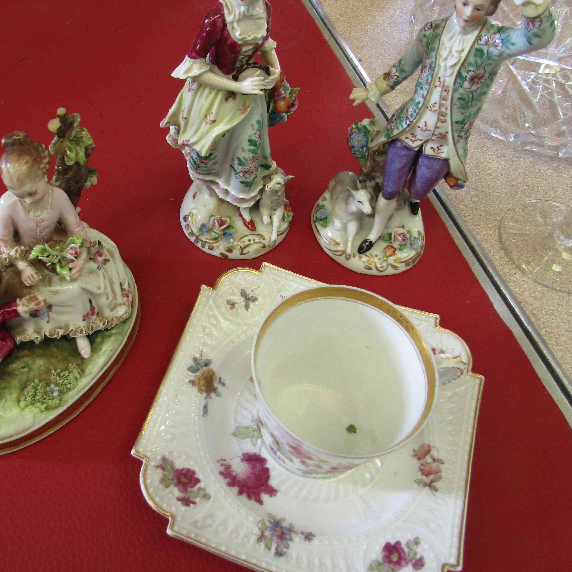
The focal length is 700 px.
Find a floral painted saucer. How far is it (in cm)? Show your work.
Position in the image: (289, 509)
Edge pixels: (163, 382), (461, 554)
Apparent size = √((461 - 163)² + (554 - 382)²) = 344 px
Physical size ≈ 14.8 cm
Depth = focal length × physical size / apparent size = 700 × 14.8 / 344 = 30.1 cm
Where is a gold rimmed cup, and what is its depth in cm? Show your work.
Position in the image: (340, 379)
Edge pixels: (300, 473), (373, 293)
Apparent size = √((373 - 300)² + (473 - 293)²) = 194 px
Physical size ≈ 8.2 cm
Depth = focal length × physical size / apparent size = 700 × 8.2 / 194 = 29.6 cm
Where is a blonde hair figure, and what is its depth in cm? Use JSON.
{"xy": [231, 112], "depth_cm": 34.3}
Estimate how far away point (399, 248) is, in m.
0.408
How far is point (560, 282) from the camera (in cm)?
42.8
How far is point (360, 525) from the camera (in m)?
0.295
